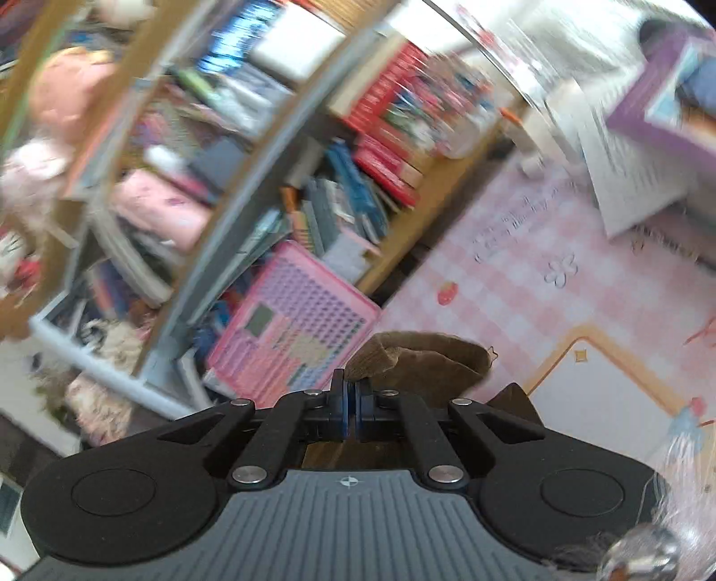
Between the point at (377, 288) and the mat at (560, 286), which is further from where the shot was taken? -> the point at (377, 288)
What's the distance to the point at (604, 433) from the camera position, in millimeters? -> 192 millimetres
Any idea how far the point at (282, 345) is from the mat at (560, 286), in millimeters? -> 482 millimetres
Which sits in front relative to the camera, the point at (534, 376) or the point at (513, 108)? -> the point at (534, 376)
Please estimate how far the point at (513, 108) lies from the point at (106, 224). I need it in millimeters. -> 738 millimetres
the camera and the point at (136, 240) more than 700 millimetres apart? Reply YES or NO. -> NO
